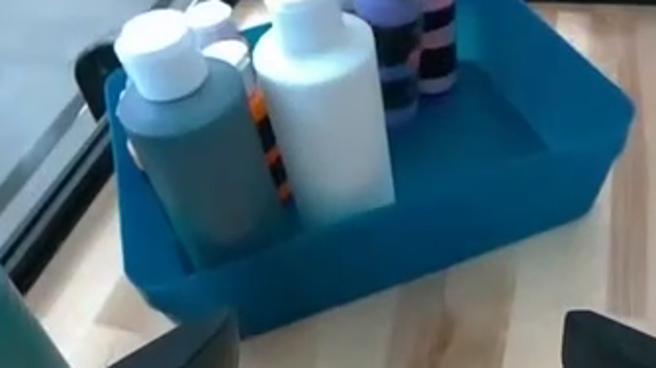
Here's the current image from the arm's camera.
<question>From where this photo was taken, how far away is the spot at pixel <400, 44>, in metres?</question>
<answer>approximately 0.312 m</answer>
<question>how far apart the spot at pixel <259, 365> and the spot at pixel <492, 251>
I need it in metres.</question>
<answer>approximately 0.136 m</answer>
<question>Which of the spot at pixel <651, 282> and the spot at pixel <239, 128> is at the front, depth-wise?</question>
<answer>the spot at pixel <239, 128></answer>
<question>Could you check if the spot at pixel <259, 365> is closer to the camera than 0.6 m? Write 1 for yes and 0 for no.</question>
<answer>1</answer>
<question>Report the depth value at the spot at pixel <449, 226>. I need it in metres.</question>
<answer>approximately 0.307 m</answer>
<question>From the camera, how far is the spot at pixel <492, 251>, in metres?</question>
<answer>approximately 0.338 m</answer>
